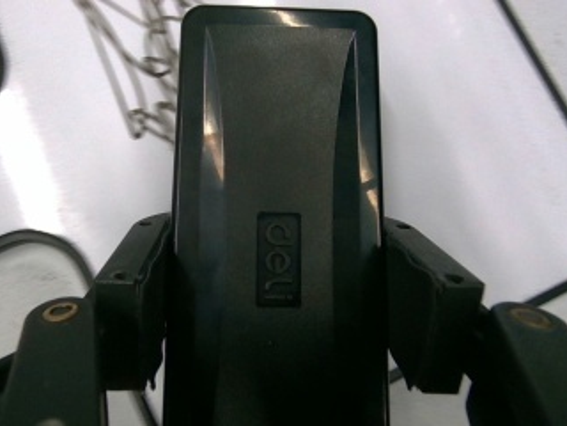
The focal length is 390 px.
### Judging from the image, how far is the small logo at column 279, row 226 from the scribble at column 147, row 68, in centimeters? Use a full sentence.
Going straight from the small logo at column 279, row 226 to the scribble at column 147, row 68 covers 7.4 cm.

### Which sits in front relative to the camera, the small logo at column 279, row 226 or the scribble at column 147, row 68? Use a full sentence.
When the small logo at column 279, row 226 and the scribble at column 147, row 68 are compared by distance to the camera, the closer is the small logo.

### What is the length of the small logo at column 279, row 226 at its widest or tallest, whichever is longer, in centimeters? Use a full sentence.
The longest measurement of the small logo at column 279, row 226 is around 1.8 cm.

